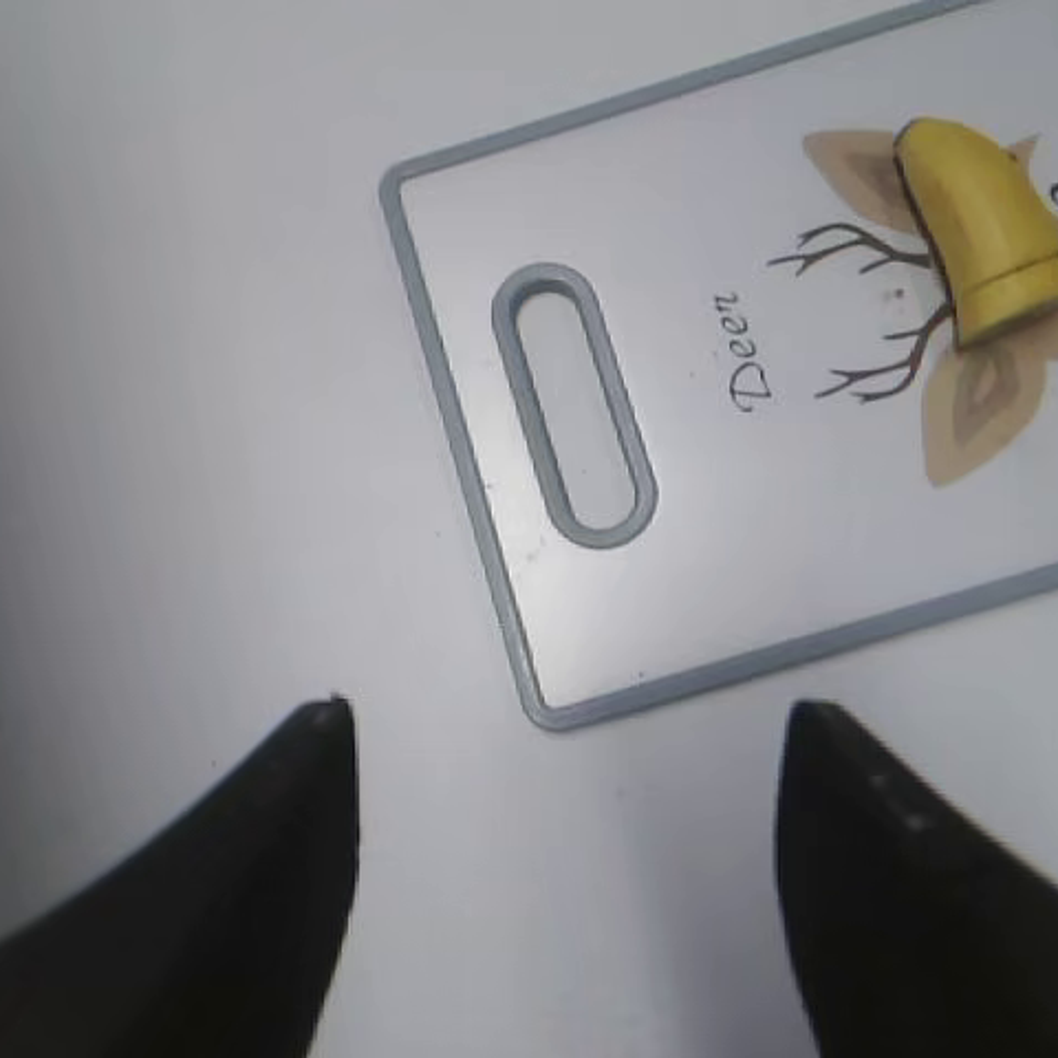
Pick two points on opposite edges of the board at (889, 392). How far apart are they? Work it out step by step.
Actual size ~ 21.5 cm
Edge pixels: (789, 44), (954, 615)
Size in the image = sqrt((954 - 789)**2 + (615 - 44)**2) = 594 px
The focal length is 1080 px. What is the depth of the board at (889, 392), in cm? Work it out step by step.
Distance from the camera = focal length * actual size / size in the image = 1080 * 21.5 / 594 = 39.1 cm
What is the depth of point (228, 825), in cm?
9.0
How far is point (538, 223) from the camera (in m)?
0.397
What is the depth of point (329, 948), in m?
0.110
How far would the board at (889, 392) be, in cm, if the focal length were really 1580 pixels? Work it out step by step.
Distance from the camera = focal length * actual size / size in the image = 1580 * 21.5 / 594 = 57.2 cm
